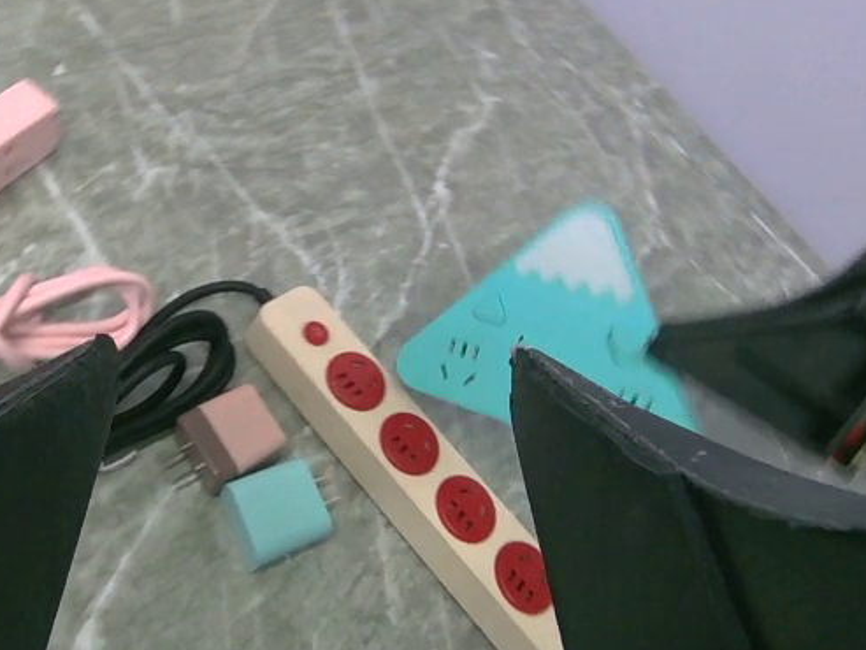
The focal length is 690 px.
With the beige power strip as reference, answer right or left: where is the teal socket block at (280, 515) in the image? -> left
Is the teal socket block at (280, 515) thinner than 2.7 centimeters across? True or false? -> false
